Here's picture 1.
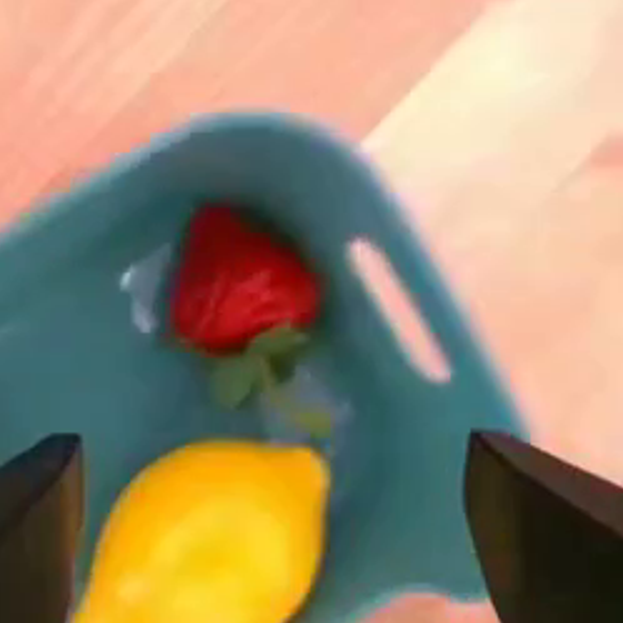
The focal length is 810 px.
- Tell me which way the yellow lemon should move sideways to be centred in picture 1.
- right
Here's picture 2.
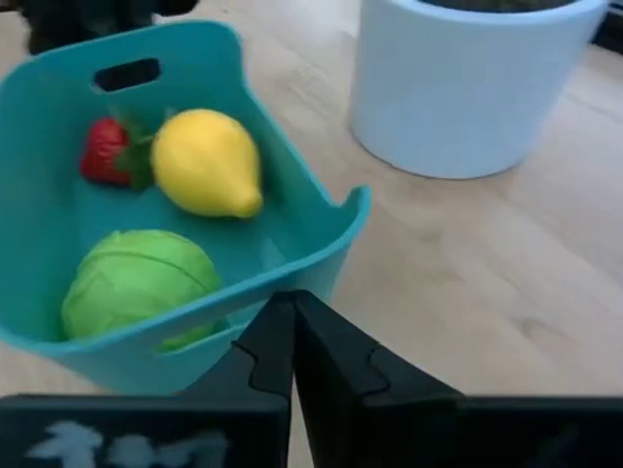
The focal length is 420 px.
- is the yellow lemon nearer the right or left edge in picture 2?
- left
